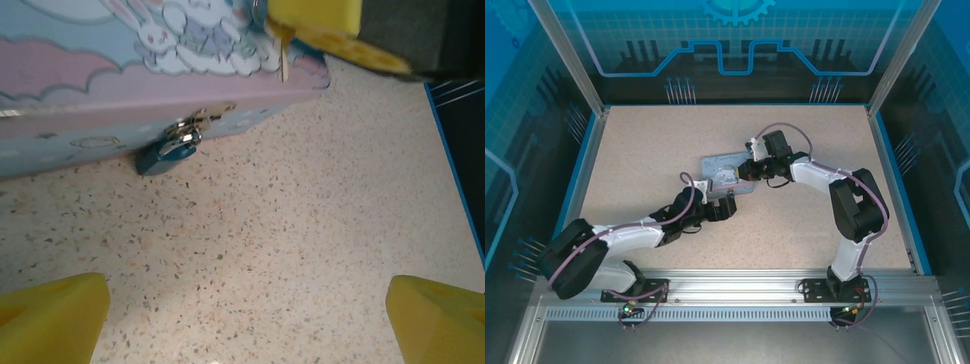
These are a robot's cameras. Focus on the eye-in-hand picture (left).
Operator: Is the padlock at (168,152) nearer to the point the photo was taken from than the speckled table at (303,227)? (Y/N)
Robot: Y
Operator: What's the depth of the spot at pixel (453,143) in this frame? (in cm)
Robot: ~59.4 cm
Operator: How far is the padlock at (168,152) located from the speckled table at (303,227)? (in cm)
Robot: ~13.7 cm
Operator: does the camera sit more than 40 cm from the spot at pixel (269,222)
(Y/N)
Robot: N
